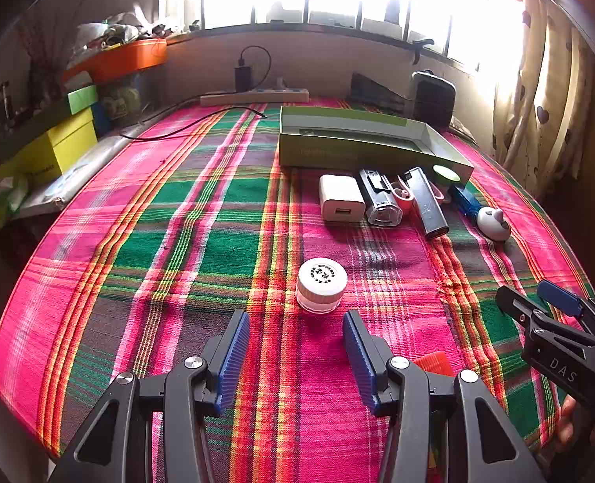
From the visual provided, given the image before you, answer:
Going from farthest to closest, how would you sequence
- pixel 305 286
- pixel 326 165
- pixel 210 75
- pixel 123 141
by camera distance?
pixel 210 75
pixel 123 141
pixel 326 165
pixel 305 286

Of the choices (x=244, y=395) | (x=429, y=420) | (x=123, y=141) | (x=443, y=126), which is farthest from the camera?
(x=443, y=126)

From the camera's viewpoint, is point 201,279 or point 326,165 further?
point 326,165

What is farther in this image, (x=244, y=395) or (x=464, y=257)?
(x=464, y=257)

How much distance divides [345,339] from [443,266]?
105 mm

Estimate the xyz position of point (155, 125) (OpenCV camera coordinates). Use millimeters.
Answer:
(-282, -237, 386)

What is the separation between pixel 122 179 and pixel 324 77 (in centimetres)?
55.5

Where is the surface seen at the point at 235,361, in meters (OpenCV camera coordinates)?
(-0.024, 0.047, 0.085)

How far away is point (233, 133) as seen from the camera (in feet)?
1.06

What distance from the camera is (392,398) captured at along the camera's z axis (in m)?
0.06

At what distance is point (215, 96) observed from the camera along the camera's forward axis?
468 mm

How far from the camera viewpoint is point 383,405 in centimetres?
5.9

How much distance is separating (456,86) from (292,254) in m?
0.78

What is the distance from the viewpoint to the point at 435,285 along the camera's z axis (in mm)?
147

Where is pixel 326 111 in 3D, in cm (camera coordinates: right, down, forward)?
(4.4, -19.7, 32.6)

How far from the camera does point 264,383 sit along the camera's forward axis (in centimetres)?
10.0

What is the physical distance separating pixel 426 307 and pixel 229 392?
0.12 meters

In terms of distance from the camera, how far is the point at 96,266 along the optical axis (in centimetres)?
14.2

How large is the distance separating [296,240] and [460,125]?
63.6cm

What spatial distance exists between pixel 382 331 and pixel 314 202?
0.12m

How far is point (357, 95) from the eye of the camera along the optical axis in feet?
1.85

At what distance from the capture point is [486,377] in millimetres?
95

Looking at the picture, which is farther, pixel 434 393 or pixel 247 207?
pixel 247 207
